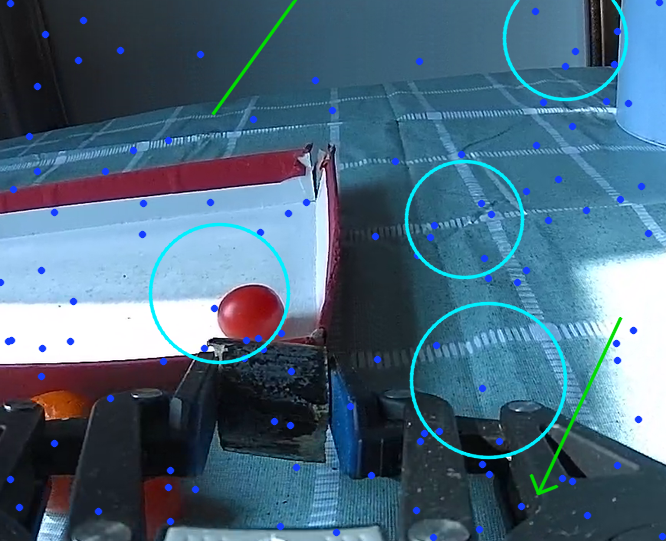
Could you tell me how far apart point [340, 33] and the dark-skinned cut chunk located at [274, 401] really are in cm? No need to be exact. 108
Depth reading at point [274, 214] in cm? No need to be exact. 35
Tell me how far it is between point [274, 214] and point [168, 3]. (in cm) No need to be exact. 101
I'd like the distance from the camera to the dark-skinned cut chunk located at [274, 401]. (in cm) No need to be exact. 13
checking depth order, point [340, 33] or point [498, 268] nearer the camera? point [498, 268]
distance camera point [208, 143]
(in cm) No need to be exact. 50
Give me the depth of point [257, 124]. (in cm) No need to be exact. 54
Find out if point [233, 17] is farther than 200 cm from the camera No.
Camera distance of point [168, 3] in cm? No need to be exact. 113
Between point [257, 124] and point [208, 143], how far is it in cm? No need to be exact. 6
